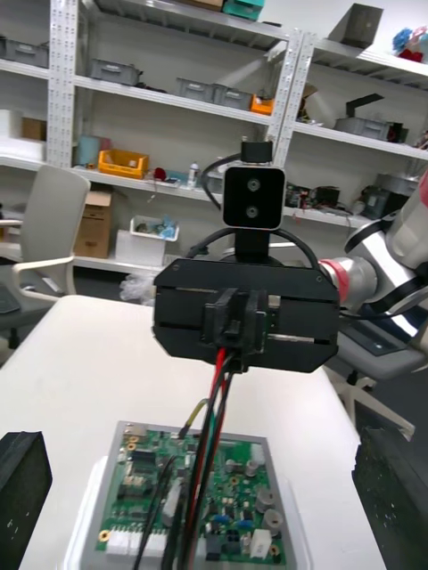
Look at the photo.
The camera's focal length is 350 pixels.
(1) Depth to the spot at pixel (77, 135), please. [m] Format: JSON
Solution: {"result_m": 2.474}
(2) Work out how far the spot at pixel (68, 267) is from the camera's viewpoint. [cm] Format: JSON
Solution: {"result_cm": 139.3}
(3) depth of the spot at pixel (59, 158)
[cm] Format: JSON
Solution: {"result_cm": 231.0}
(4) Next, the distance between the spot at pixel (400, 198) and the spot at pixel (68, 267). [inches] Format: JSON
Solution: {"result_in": 95.0}
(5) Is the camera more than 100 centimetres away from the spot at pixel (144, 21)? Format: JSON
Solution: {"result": true}
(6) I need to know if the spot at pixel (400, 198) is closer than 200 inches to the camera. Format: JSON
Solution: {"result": true}
